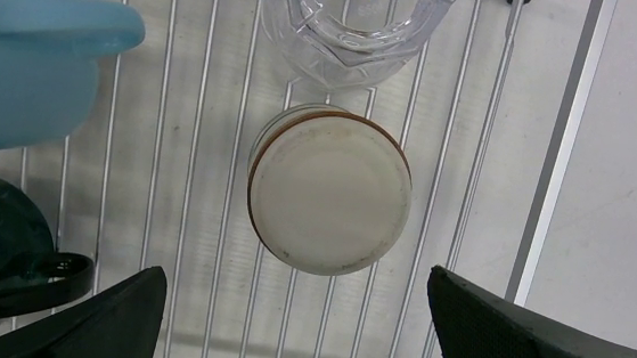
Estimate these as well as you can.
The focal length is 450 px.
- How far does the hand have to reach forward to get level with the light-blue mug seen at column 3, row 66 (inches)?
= 3
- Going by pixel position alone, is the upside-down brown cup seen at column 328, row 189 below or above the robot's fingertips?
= above
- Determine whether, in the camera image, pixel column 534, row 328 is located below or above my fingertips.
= below
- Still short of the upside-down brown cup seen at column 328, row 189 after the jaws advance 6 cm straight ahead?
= no
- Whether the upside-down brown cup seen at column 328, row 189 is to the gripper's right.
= yes
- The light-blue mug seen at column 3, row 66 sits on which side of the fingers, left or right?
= left
